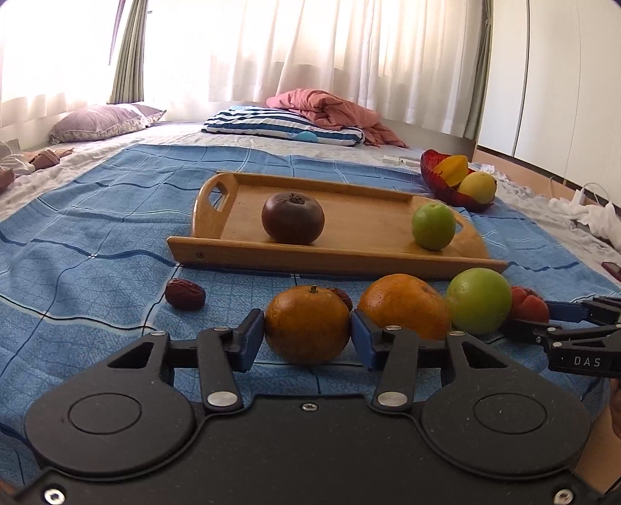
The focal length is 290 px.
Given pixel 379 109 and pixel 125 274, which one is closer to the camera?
pixel 125 274

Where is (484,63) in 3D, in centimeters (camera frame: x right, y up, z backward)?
(119.4, 123.5, -141.4)

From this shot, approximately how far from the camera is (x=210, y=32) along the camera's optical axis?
1290mm

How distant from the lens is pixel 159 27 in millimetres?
1199

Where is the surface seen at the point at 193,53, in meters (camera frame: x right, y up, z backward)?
(-0.686, 1.131, -1.334)

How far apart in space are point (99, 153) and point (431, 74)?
185.5 centimetres

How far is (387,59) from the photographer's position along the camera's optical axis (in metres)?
1.48

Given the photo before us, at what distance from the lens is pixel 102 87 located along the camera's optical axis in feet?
3.67

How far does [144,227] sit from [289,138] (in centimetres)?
97.1

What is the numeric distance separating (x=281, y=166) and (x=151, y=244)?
15.72 inches

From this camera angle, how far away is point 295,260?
258mm

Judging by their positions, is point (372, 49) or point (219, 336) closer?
point (219, 336)

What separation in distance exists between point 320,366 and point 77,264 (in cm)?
23.9

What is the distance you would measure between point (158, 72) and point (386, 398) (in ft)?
6.29

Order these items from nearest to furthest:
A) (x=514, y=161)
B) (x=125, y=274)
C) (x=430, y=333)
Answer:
(x=430, y=333), (x=125, y=274), (x=514, y=161)

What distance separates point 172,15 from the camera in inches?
46.35

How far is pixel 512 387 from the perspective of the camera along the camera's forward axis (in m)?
0.05

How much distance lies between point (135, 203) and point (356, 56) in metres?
1.65

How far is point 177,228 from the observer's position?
0.967ft

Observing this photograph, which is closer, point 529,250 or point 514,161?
point 529,250

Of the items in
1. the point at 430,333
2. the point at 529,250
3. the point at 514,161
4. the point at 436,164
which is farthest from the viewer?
the point at 514,161

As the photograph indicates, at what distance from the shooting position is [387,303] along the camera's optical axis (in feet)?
0.53

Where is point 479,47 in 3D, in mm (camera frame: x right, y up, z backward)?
(1199, 1386, -1420)
